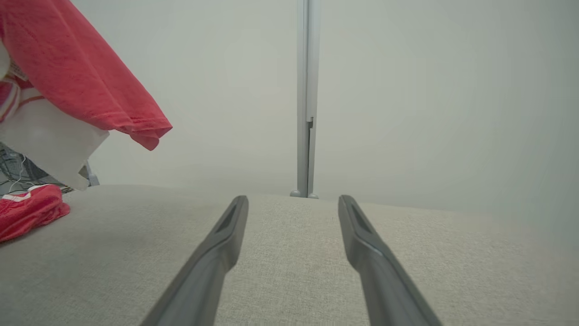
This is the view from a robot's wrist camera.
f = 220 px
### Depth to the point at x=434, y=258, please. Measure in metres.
0.292 m

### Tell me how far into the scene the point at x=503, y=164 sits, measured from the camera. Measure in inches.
23.5 in

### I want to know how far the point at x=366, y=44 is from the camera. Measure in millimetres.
578 mm

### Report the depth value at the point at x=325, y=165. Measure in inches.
28.8 in

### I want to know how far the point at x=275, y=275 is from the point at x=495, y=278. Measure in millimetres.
264 mm

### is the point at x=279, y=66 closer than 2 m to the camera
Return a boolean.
true

